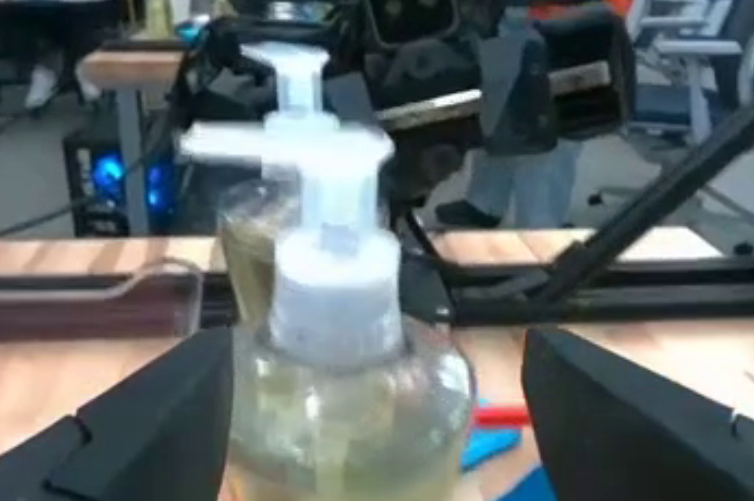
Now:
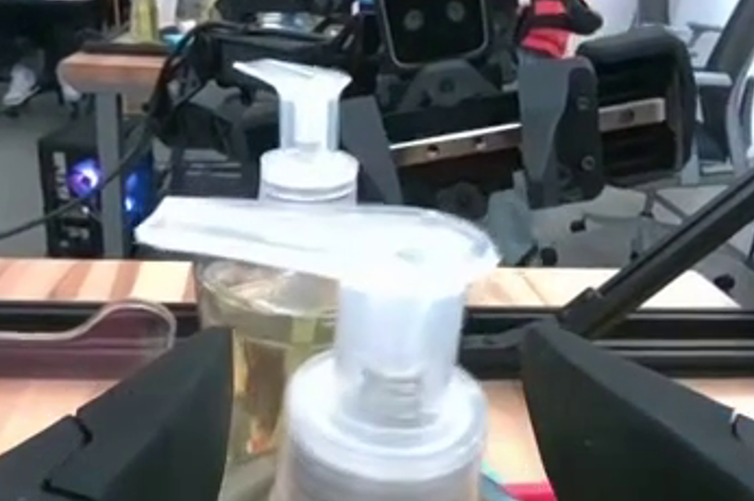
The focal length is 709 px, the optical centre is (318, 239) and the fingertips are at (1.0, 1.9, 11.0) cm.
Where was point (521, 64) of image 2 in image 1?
[491, 39]
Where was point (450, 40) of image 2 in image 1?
[424, 22]
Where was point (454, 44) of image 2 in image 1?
[428, 26]
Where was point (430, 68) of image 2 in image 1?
[408, 47]
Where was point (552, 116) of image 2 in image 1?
[507, 82]
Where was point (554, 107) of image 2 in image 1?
[509, 74]
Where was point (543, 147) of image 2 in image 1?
[497, 107]
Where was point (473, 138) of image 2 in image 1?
[448, 105]
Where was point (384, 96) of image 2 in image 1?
[371, 72]
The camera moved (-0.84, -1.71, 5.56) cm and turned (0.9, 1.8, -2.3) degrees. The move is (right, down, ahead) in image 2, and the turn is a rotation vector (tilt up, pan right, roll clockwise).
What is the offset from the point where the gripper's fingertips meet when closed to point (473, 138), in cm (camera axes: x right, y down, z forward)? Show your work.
In image 1: (448, 105)
Lens distortion: small
With the camera's turn undone = (448, 105) rotated by (-0.9, -1.8, 2.3) degrees = (430, 122)
Parallax in x = 430 - 473 = -43 px
Pixels from centre = 430 - 318 = 112 px
Depth = (focal length · move right - pixels from centre · move ahead) / parallax = (709 · (-0.84) - 112 · 5.56) / (-43) = (-595.56 - 622.72) / (-43) = -1218.28 / (-43) = 28.3 cm
Right of the camera = (x - centre x) · depth / focal length = (473 - 318) · 28.3 / 709 = 6.2 cm
Down from the camera = (y - centre y) · depth / focal length = (138 - 239) · 28.3 / 709 = -4.0 cm
Offset = (right, down, depth) - fingertips = (6.2, -4.0, 28.3) - (1.0, 1.9, 11.0) = (5.2, -5.9, 17.3) cm
If I closed now, would that point be between the fingertips? no
